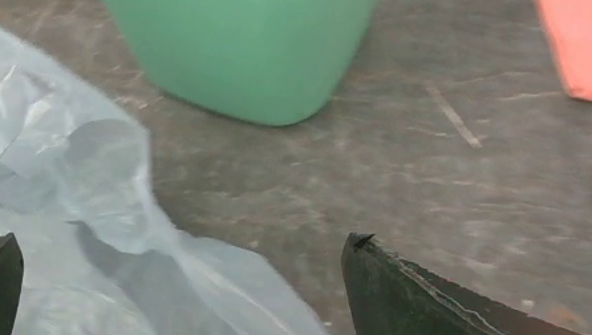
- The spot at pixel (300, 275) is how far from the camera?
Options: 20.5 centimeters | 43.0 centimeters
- 43.0 centimeters
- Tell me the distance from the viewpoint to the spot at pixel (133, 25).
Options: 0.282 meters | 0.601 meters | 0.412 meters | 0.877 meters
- 0.412 meters
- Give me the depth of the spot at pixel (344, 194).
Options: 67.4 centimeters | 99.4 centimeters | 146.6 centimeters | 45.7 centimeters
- 45.7 centimeters
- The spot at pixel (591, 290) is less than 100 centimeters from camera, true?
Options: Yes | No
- Yes
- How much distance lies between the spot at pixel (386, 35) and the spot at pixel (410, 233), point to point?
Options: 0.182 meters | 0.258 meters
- 0.182 meters
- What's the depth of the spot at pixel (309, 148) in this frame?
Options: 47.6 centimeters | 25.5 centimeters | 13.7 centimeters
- 47.6 centimeters
